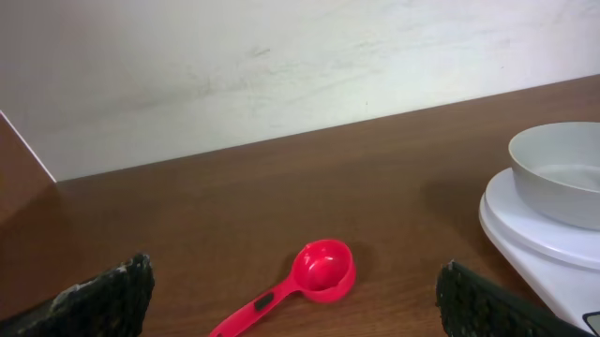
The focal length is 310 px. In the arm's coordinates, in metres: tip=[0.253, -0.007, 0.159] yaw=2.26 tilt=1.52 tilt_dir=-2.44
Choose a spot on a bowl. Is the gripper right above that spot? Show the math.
Bowl: at (555, 149)
Going straight down, the gripper lands: below the picture
Gap right in the picture: about 0.236 m
Gap up in the picture: about 0.206 m
Picture right, in the arm's axes = (cos(yaw), sin(yaw)) = (cos(2.26), sin(2.26)) = (-0.636, 0.772)
Picture up, in the arm's axes = (-sin(yaw), cos(yaw)) = (-0.772, -0.636)
Move = gap right * picture right + gap up * picture up = 0.236 * (-0.636, 0.772) + 0.206 * (-0.772, -0.636) = (-0.309, 0.051) m
Target = tip + move = (0.253, -0.007) + (-0.309, 0.051) = (-0.056, 0.044) m
Distance to move = sqrt((-0.309)^2 + 0.051^2) = 0.313 m
Lined up (within 0.02 m)? 0.313 >= 0.02, so no
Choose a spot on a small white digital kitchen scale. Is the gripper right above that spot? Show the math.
Small white digital kitchen scale: at (550, 248)
Going straight down, the gripper lands: below the picture
Gap right in the picture: about 0.174 m
Gap up in the picture: about 0.112 m
Picture right, in the arm's axes = (cos(yaw), sin(yaw)) = (cos(2.26), sin(2.26)) = (-0.636, 0.772)
Picture up, in the arm's axes = (-sin(yaw), cos(yaw)) = (-0.772, -0.636)
Move = gap right * picture right + gap up * picture up = 0.174 * (-0.636, 0.772) + 0.112 * (-0.772, -0.636) = (-0.197, 0.063) m
Target = tip + move = (0.253, -0.007) + (-0.197, 0.063) = (0.056, 0.056) m
Distance to move = sqrt((-0.197)^2 + 0.063^2) = 0.207 m
Lined up (within 0.02 m)? 0.207 >= 0.02, so no
